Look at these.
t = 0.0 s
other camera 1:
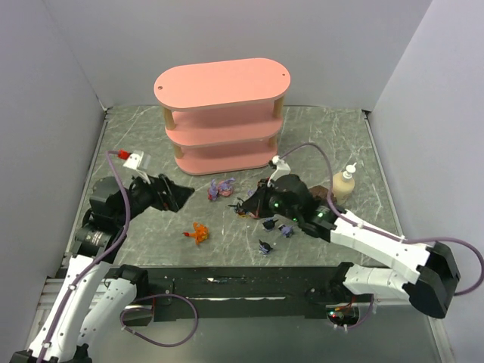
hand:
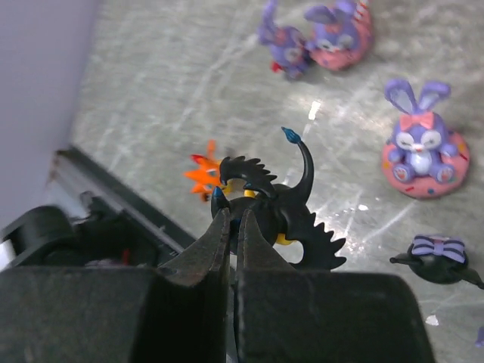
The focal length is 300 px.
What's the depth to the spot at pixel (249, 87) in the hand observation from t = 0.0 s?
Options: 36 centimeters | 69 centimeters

36 centimeters

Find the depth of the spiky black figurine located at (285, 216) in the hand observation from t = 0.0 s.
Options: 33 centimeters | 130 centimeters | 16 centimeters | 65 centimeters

16 centimeters

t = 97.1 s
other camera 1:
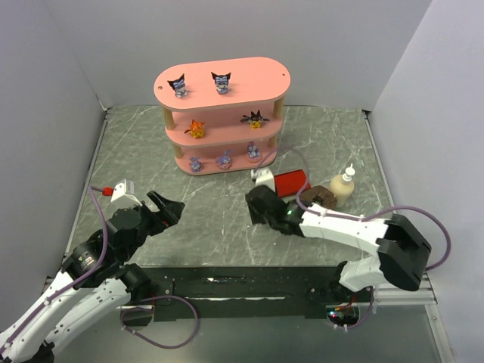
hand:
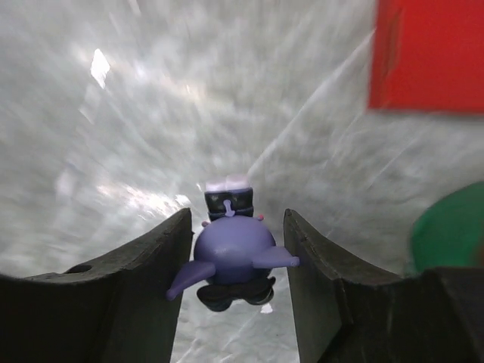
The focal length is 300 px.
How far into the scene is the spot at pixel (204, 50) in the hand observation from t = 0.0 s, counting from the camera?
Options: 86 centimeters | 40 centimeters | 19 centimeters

40 centimeters

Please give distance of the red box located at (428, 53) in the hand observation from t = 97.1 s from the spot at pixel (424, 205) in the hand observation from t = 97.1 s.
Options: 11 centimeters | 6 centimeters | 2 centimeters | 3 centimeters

11 centimeters

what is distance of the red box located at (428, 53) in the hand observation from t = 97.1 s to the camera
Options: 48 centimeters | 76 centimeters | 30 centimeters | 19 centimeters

19 centimeters

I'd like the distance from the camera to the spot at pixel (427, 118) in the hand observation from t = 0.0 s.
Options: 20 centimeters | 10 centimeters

20 centimeters

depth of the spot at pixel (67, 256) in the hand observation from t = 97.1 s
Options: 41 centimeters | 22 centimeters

22 centimeters

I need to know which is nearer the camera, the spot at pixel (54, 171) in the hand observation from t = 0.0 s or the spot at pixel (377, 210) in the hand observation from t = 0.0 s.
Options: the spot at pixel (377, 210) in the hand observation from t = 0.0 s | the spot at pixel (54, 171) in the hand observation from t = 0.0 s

the spot at pixel (377, 210) in the hand observation from t = 0.0 s

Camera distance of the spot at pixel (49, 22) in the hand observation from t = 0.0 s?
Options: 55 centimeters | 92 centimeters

55 centimeters

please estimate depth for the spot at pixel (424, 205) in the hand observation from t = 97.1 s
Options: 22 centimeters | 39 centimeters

22 centimeters

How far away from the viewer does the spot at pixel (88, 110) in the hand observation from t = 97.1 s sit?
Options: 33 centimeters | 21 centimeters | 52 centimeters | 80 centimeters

21 centimeters

